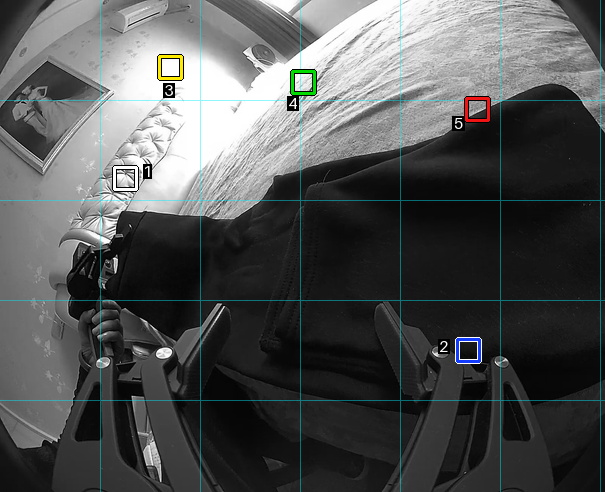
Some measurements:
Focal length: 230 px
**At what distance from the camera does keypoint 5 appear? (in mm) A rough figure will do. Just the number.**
141

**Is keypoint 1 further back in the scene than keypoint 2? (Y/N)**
Y

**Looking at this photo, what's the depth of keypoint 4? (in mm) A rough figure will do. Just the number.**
589

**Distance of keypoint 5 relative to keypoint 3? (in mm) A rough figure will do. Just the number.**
2418

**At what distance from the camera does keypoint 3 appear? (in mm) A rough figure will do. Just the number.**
1410

